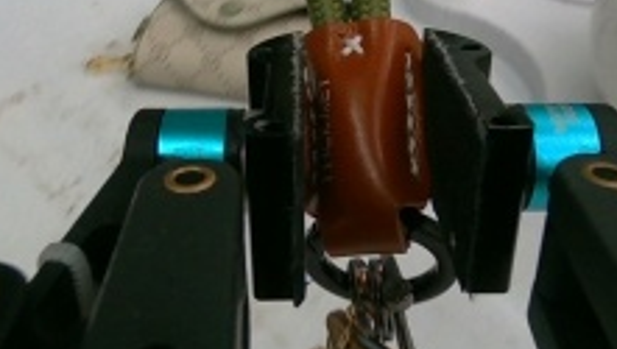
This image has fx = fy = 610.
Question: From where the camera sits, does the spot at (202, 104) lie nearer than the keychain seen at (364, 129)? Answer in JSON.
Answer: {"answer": false}

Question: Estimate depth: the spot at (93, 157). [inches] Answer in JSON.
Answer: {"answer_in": 10.2}

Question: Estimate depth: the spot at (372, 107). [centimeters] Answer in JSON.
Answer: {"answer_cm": 10.6}

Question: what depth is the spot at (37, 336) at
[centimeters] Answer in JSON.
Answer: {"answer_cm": 6.4}

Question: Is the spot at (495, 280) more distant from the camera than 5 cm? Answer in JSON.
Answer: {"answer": true}

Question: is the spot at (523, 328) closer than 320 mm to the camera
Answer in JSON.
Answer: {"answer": true}

